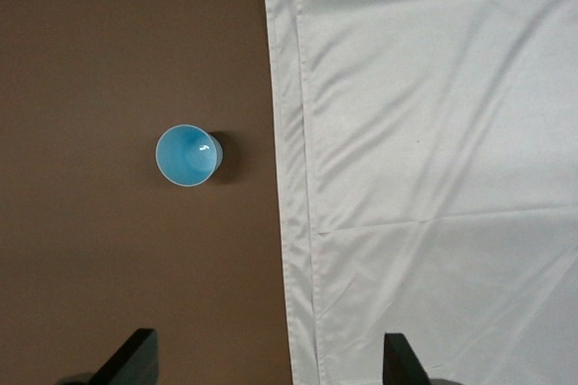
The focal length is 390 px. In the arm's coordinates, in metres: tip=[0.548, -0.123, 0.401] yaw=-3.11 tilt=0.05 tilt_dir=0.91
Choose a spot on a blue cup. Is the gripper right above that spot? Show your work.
Blue cup: pixel (187, 152)
Spot straight below the gripper: (298, 211)
Gap right in the image ≈ -0.157 m
Gap up in the image ≈ 0.088 m
Image right, in the arm's axes = (cos(yaw), sin(yaw)) = (cos(-3.11), sin(-3.11)) = (-1.000, -0.032)
Image up, in the arm's axes = (-sin(yaw), cos(yaw)) = (0.032, -1.000)
Move = gap right × image right + gap up × image up = -0.157 × (-1.000, -0.032) + 0.088 × (0.032, -1.000) = (0.160, -0.083) m
Target = tip + move = (0.548, -0.123) + (0.160, -0.083) = (0.708, -0.206) m
Length of the move = √(0.160² + (-0.083)²) = 0.180 m
Lined up (within 0.02 m)? 0.180 ≥ 0.02, so no
